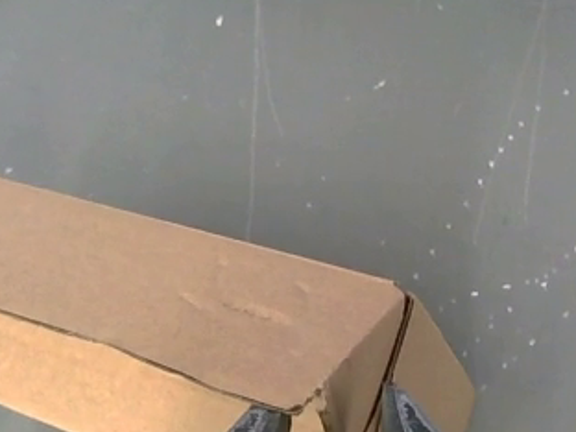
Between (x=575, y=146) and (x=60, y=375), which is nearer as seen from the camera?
(x=60, y=375)

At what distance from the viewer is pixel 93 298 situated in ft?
0.561

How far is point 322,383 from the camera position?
0.143 m

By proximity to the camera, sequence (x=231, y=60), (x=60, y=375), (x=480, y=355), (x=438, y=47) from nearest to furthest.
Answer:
(x=60, y=375)
(x=480, y=355)
(x=438, y=47)
(x=231, y=60)

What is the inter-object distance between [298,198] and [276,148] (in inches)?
1.32

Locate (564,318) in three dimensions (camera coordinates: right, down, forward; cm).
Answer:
(13.0, 4.8, 32.9)

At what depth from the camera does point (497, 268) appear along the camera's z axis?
348mm

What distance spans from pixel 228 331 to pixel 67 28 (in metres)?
0.386

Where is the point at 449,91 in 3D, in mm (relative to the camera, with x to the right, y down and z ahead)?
(86, -66, 389)

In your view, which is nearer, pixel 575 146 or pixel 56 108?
pixel 575 146

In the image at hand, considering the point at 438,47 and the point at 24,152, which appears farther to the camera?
the point at 24,152

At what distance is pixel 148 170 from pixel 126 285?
0.878ft

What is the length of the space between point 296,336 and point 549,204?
0.770ft

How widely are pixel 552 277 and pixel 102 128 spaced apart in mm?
278

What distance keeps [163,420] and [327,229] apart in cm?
23.4

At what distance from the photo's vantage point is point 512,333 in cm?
33.5

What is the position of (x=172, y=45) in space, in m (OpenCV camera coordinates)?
(-0.069, -0.102, 0.460)

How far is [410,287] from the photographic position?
359 millimetres

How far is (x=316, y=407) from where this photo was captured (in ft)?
0.461

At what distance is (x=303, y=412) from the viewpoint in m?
0.141

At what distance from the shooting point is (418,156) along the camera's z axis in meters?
0.382

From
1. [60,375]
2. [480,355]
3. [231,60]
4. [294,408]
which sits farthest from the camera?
[231,60]

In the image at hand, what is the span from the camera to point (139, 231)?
193 mm
